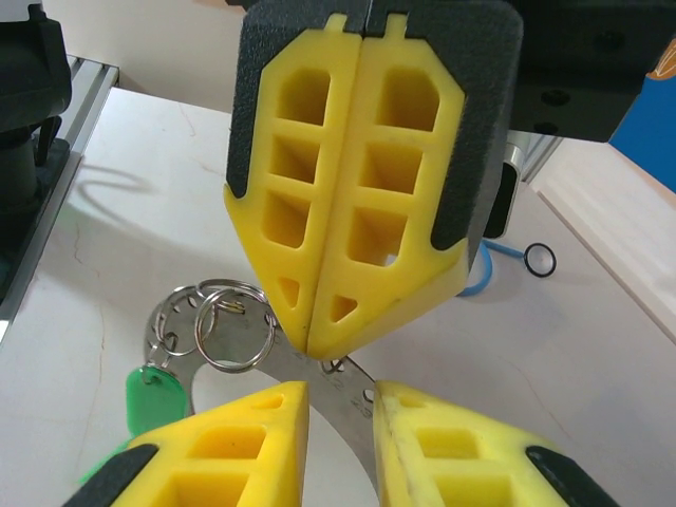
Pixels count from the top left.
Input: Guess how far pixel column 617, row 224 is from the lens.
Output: 65.2 cm.
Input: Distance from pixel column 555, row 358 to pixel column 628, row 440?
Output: 9.0 cm.
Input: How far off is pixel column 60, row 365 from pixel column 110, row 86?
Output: 40.4 cm.
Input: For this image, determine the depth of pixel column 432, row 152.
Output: 6.9 cm.
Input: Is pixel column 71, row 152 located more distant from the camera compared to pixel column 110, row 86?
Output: Nope.
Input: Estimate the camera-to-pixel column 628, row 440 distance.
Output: 37.5 cm.
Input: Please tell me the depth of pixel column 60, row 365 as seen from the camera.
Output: 25.3 cm.
